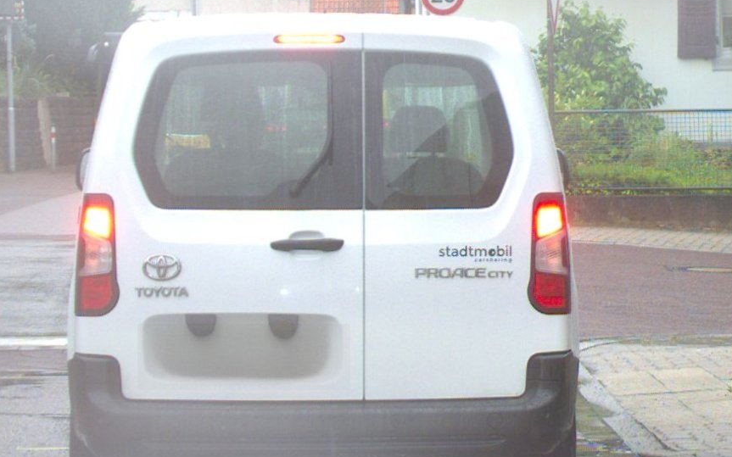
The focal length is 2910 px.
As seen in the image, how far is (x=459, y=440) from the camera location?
31.7 feet

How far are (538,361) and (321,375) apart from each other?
0.73 m

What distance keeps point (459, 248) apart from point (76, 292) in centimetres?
129

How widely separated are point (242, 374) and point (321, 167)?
0.73 metres

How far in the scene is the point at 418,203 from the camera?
9757 mm

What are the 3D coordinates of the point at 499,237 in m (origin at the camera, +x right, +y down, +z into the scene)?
(0.44, 0.03, 9.74)

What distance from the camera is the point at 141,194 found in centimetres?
977

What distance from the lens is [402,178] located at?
9.78m

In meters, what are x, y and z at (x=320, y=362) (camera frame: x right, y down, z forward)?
(-0.15, 0.44, 9.71)

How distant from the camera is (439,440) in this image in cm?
966

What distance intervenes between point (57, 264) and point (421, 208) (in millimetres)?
1224

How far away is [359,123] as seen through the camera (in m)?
9.74

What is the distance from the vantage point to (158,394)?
977 centimetres

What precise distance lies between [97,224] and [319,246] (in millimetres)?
757

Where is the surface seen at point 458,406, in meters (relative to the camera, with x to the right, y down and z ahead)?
(0.31, 0.59, 9.76)

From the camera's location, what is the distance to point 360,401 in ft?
32.0

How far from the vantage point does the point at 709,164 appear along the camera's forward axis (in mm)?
32355
